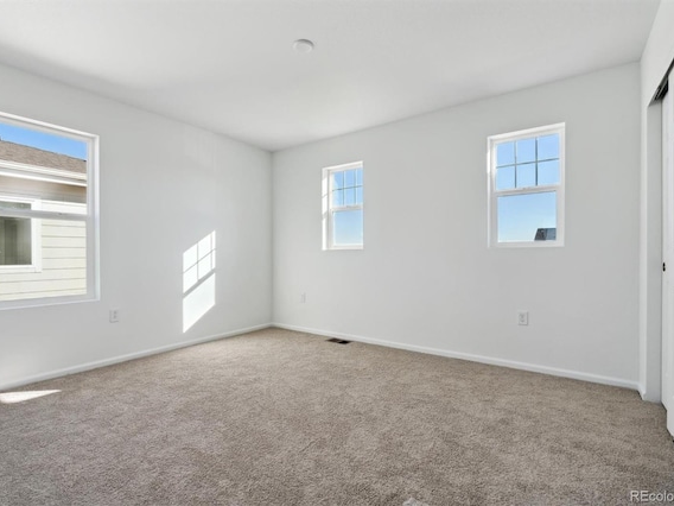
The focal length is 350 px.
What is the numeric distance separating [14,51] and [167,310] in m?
2.57

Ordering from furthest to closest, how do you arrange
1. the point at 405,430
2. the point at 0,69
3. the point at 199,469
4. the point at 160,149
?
1. the point at 160,149
2. the point at 0,69
3. the point at 405,430
4. the point at 199,469

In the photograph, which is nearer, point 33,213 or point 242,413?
point 242,413

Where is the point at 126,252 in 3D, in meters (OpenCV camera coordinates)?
(-2.14, -0.01, 3.52)

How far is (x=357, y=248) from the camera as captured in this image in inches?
175

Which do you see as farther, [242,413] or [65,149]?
[65,149]

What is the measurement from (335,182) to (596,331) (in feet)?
10.7

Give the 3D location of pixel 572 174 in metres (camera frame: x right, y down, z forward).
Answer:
(2.01, -0.68, 3.08)

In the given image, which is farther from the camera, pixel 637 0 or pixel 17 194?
pixel 17 194

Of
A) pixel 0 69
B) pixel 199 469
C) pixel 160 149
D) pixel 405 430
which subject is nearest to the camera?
pixel 199 469

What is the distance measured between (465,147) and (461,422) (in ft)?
8.50

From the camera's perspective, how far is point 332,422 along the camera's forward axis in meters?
2.22

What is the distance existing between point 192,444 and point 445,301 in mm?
2693

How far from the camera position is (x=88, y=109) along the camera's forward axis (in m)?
3.23

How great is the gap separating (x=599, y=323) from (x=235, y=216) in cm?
409

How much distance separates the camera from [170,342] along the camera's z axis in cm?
392

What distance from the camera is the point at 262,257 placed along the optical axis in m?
5.12

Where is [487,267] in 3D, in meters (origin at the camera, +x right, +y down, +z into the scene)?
(1.47, 0.14, 3.49)

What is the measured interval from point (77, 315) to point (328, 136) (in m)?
3.39

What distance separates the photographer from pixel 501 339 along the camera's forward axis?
3407mm

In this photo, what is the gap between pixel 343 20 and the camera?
7.57 feet

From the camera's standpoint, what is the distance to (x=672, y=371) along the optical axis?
215 centimetres

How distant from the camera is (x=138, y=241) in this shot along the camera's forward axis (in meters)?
3.61
